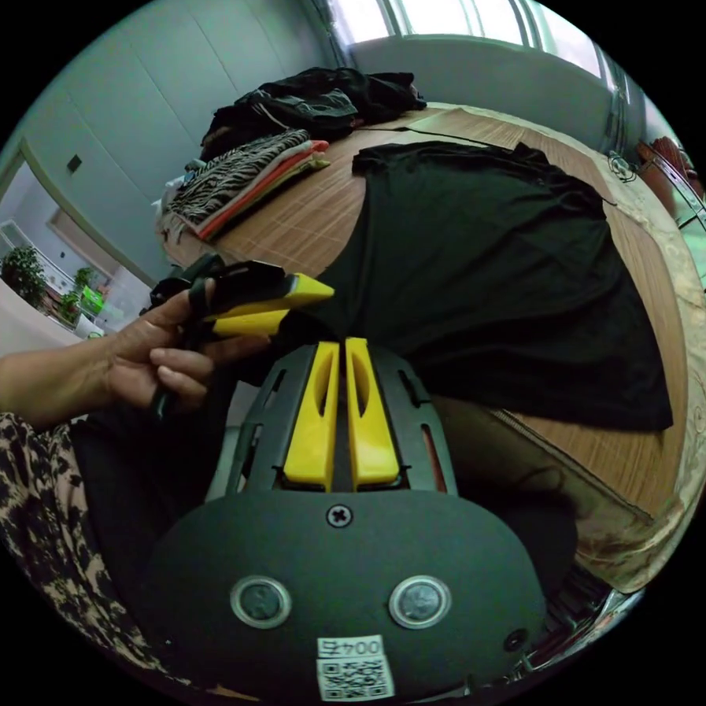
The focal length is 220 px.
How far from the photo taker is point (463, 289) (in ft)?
0.958

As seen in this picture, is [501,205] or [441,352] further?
[501,205]

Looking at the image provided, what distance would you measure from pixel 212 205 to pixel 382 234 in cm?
49.4

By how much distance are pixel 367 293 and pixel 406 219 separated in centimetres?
20.3

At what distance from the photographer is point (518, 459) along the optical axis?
0.216 metres

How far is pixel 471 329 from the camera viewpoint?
262 millimetres

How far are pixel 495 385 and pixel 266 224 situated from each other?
1.989ft

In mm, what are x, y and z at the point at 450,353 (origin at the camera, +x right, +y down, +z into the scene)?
(120, 1, 257)

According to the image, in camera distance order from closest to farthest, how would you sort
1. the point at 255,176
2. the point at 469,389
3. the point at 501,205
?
the point at 469,389 < the point at 501,205 < the point at 255,176

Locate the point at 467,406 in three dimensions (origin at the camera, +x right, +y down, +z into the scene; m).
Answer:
(0.140, 0.065, 0.245)

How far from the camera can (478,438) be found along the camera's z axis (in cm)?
24.2

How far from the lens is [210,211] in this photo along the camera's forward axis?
0.462 meters

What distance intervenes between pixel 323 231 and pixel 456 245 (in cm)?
27.1

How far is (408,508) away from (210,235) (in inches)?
29.05

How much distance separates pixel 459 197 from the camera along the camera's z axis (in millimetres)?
387

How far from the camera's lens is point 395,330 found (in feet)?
0.946

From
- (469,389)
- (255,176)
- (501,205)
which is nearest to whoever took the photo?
(469,389)

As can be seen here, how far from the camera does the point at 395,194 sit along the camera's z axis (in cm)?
42.7

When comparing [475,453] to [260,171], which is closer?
[475,453]

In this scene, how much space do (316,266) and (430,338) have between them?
244 mm

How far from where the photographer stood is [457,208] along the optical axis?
37.1 centimetres

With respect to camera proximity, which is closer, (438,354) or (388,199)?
(438,354)

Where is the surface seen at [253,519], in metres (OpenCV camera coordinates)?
(-0.025, 0.043, 0.043)
